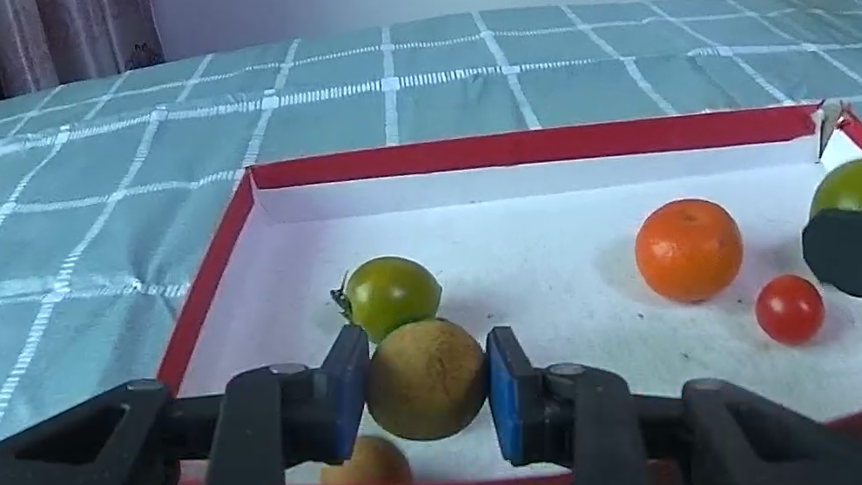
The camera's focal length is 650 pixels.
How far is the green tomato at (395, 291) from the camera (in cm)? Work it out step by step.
Real size ≈ 3.6 cm
Edge pixels: (345, 316), (431, 274)
Size in pixels = √((431 − 345)² + (316 − 274)²) = 96 px
Depth = focal length × real size / size in pixels = 650 × 3.6 / 96 = 24.4 cm
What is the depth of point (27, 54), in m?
0.90
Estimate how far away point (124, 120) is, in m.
0.48
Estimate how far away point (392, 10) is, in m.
1.18
